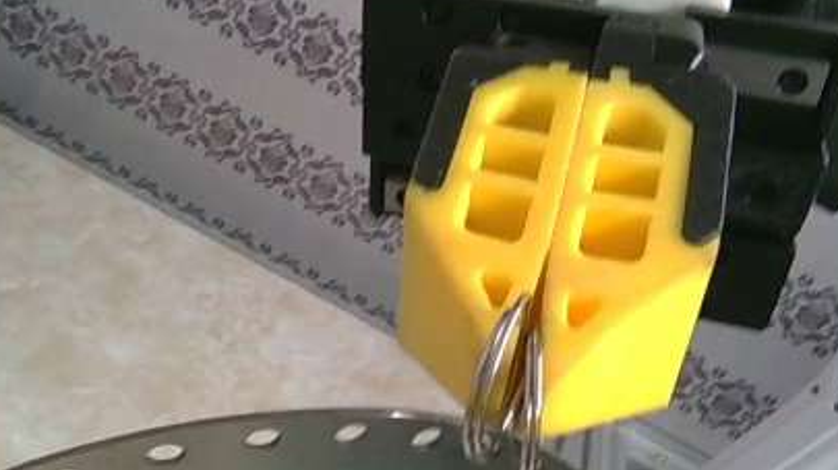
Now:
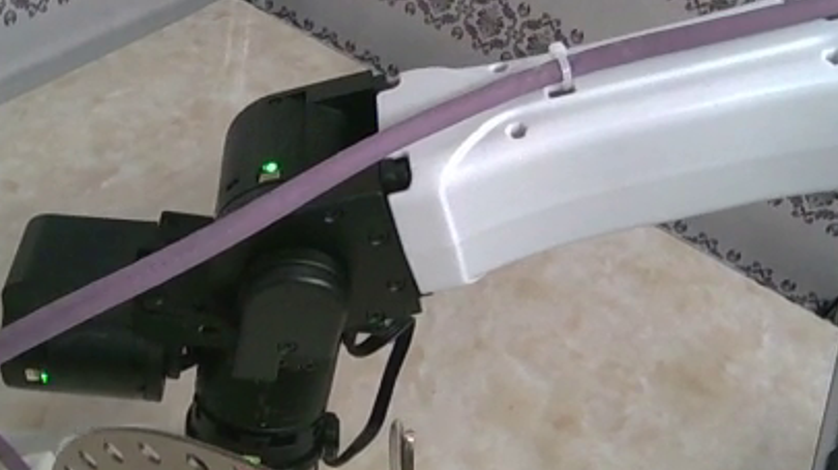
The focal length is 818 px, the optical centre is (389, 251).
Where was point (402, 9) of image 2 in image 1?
[133, 114]
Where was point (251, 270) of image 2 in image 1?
moved
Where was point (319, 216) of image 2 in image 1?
moved
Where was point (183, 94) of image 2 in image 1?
out of view
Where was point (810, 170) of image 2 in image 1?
moved
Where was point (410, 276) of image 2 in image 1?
moved
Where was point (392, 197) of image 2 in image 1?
moved
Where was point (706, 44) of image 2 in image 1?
moved
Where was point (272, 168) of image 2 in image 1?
moved
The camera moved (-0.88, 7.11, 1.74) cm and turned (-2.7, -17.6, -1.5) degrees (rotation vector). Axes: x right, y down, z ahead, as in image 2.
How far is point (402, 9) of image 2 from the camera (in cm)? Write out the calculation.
Match in image 1: (133, 114)
Lens distortion: small
With the camera's turn undone = (133, 114) rotated by (2.7, 17.6, 1.5) degrees = (395, 78)
Parallax in y = 78 − 9 = 69 px
Pixels from centre = 78 − 251 = -173 px
Depth = (focal length × move down − pixels from centre × move ahead) / parallax = (818 × 7.11 − (-173) × 1.74) / 69 = (5815.98 − (-301.02)) / 69 = 6117 / 69 = 88.7 cm
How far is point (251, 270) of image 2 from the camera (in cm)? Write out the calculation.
Match in image 1: it moved, so can't triangulate
Estimated depth ≈ 25.4 cm
